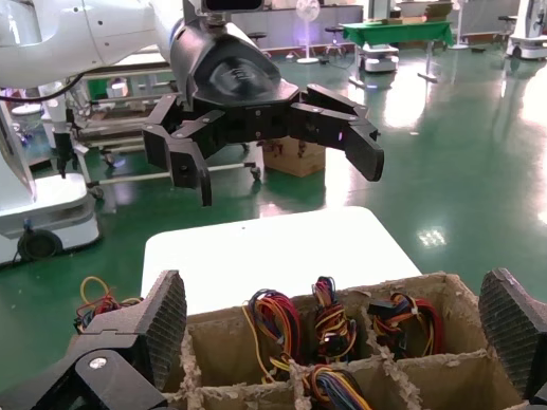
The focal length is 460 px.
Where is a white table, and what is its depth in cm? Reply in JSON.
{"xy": [272, 255], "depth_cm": 105.9}
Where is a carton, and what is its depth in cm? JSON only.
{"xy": [441, 286], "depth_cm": 50.2}
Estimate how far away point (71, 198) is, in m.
2.369
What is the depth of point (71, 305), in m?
2.094
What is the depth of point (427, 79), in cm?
498.6
